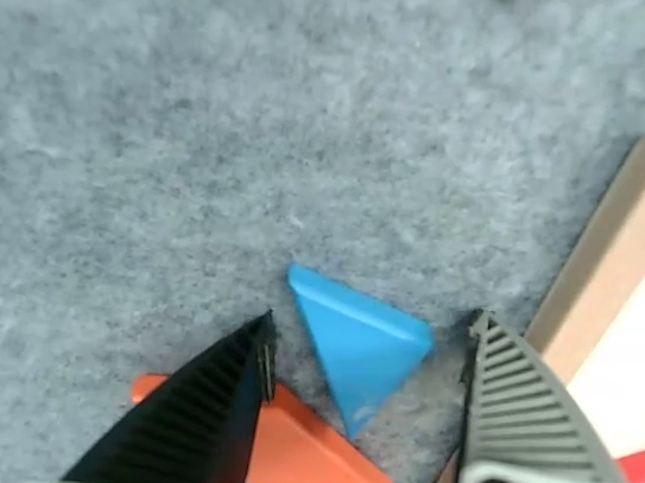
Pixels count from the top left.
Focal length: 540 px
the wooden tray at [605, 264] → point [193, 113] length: 8.0 cm
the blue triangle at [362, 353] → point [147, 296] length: 4.8 cm
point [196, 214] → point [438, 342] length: 6.1 cm
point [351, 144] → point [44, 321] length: 7.9 cm
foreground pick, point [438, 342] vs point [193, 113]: point [193, 113]
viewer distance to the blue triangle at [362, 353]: 11.3 cm
